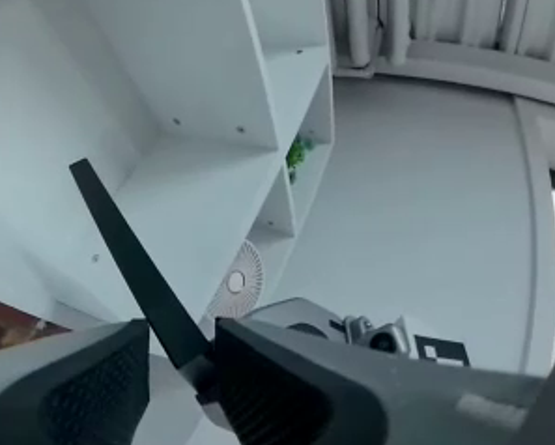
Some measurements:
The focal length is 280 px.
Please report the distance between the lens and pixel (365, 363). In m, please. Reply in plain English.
Depth: 0.080 m.

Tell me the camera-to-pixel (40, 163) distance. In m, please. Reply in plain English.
Estimated at 0.283 m.

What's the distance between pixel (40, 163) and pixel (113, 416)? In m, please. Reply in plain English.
~0.360 m

